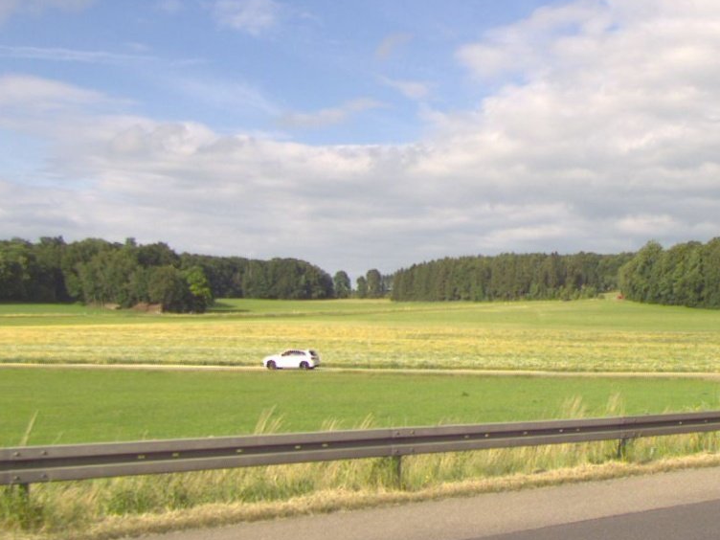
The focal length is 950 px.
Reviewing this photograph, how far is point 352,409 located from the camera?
4375 cm

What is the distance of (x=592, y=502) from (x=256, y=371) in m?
67.0

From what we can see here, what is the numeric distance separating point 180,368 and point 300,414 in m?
39.4

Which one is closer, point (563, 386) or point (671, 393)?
point (671, 393)

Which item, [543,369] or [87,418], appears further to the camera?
[543,369]

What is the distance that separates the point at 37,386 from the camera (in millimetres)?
62994

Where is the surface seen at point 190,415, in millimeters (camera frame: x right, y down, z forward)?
(-7178, 6016, 41392)

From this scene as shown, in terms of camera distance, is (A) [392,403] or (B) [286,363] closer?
(A) [392,403]

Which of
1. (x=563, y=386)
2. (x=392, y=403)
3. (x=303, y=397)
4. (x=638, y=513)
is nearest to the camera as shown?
(x=638, y=513)

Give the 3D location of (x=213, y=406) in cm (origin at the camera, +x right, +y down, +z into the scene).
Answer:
(-691, 631, 4619)

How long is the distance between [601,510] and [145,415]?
114 feet

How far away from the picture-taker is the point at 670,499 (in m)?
9.72

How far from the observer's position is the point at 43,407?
46.0m

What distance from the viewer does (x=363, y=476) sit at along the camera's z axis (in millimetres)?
10531

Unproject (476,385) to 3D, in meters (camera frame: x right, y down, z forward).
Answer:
(7.69, 7.29, 61.84)

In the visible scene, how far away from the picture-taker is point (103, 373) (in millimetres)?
77015

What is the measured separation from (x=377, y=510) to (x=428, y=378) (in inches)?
2369

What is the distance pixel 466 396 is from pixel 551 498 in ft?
138

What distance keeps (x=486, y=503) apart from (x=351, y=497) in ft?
4.62

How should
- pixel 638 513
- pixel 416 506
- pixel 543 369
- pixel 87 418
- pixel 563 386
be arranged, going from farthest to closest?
pixel 543 369 → pixel 563 386 → pixel 87 418 → pixel 416 506 → pixel 638 513

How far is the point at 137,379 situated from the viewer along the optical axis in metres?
70.3

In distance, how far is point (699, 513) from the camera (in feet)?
28.8

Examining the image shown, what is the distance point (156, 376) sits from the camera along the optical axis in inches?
2890
